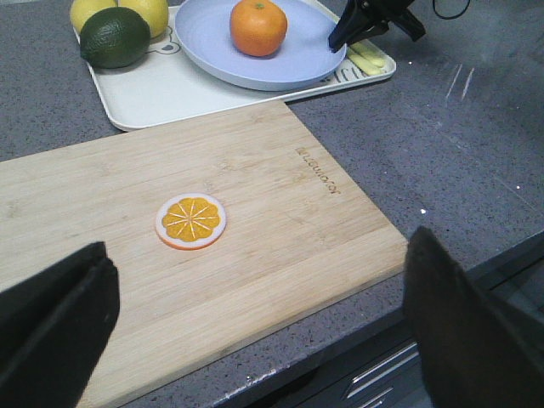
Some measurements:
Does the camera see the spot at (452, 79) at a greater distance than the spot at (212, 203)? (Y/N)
Y

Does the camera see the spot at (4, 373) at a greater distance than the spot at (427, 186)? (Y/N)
N

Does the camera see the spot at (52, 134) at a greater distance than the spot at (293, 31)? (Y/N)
N

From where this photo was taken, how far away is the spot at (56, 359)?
76 mm from the camera.

